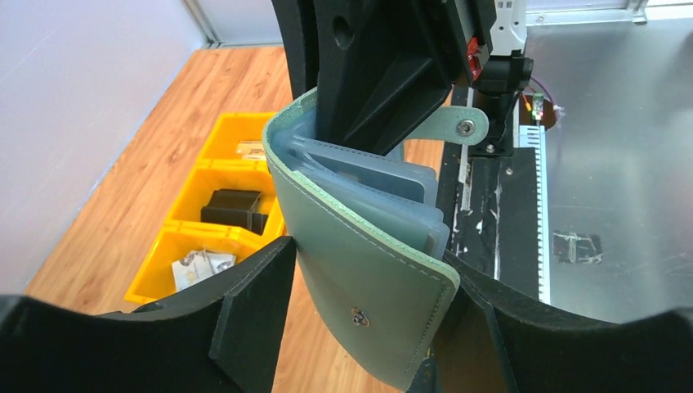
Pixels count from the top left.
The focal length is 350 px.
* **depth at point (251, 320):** 10 centimetres
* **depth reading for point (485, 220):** 52 centimetres
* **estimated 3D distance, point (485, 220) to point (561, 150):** 18 centimetres
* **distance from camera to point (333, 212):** 10 centimetres
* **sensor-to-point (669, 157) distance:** 51 centimetres
